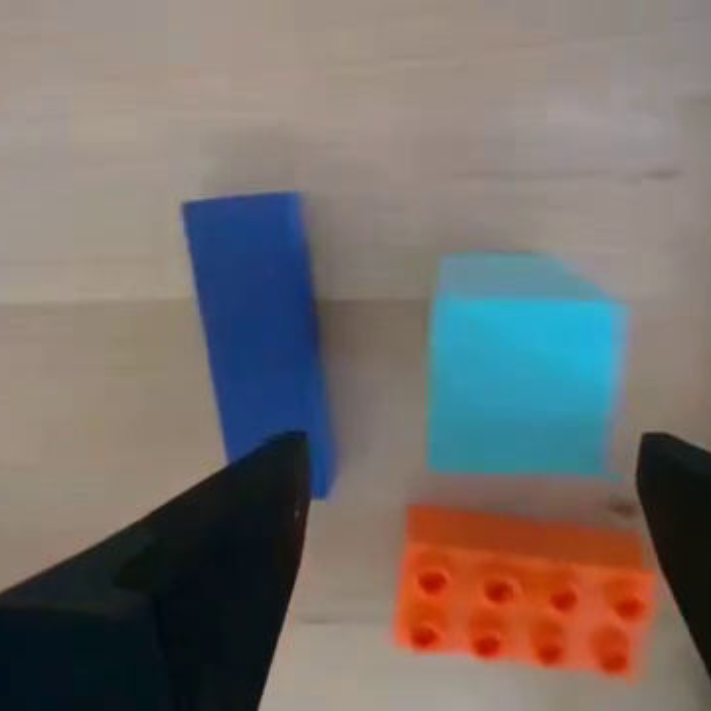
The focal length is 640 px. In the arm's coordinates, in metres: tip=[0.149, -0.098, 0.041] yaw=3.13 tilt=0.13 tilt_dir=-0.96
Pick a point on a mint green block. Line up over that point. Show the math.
Mint green block: pixel (518, 390)
Where the gripper would land: (479, 456)
Error right in the picture: about 0.006 m
Error up in the picture: about 0.013 m
Picture right, in the arm's axes = (cos(yaw), sin(yaw)) = (cos(3.13), sin(3.13)) = (-1.000, 0.012)
Picture up, in the arm's axes = (-sin(yaw), cos(yaw)) = (-0.012, -1.000)
Move = error right * picture right + error up * picture up = 0.006 * (-1.000, 0.012) + 0.013 * (-0.012, -1.000) = (-0.006, -0.013) m
Target = tip + move = (0.149, -0.098) + (-0.006, -0.013) = (0.143, -0.111) m
Distance to move = sqrt((-0.006)^2 + (-0.013)^2) = 0.014 m
Lined up before the move (within 0.02 m)? 0.014 < 0.02, so yes
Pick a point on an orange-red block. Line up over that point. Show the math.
Orange-red block: pixel (522, 581)
Where the gripper would land: (479, 456)
Error right in the picture: about 0.012 m
Error up in the picture: about -0.047 m
Picture right, in the arm's axes = (cos(yaw), sin(yaw)) = (cos(3.13), sin(3.13)) = (-1.000, 0.012)
Picture up, in the arm's axes = (-sin(yaw), cos(yaw)) = (-0.012, -1.000)
Move = error right * picture right + error up * picture up = 0.012 * (-1.000, 0.012) + (-0.047) * (-0.012, -1.000) = (-0.011, 0.047) m
Target = tip + move = (0.149, -0.098) + (-0.011, 0.047) = (0.138, -0.051) m
Distance to move = sqrt((-0.011)^2 + 0.047^2) = 0.048 m
Lined up before the move (within 0.02 m)? 0.048 >= 0.02, so no
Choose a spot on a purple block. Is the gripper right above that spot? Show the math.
Purple block: pixel (255, 338)
Where the gripper would land: (479, 456)
Error right in the picture: about -0.049 m
Error up in the picture: about 0.011 m
Picture right, in the arm's axes = (cos(yaw), sin(yaw)) = (cos(3.13), sin(3.13)) = (-1.000, 0.012)
Picture up, in the arm's axes = (-sin(yaw), cos(yaw)) = (-0.012, -1.000)
Move = error right * picture right + error up * picture up = -0.049 * (-1.000, 0.012) + 0.011 * (-0.012, -1.000) = (0.049, -0.012) m
Target = tip + move = (0.149, -0.098) + (0.049, -0.012) = (0.198, -0.110) m
Distance to move = sqrt(0.049^2 + (-0.012)^2) = 0.050 m
Lined up (within 0.02 m)? 0.050 >= 0.02, so no
